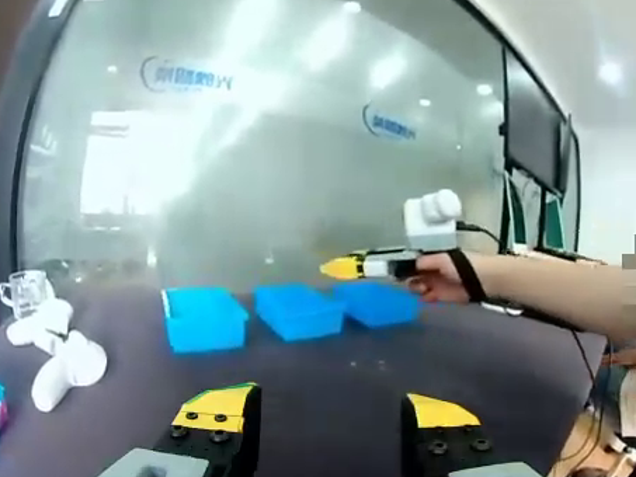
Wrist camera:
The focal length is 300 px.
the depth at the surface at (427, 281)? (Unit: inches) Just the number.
14.5
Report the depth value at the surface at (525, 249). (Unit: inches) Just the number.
31.7
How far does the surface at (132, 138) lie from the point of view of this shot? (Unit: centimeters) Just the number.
55.5
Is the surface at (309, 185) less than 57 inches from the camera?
Yes.
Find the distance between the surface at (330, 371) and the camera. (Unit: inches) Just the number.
14.4
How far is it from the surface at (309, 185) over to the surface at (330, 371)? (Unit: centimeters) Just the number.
54.2
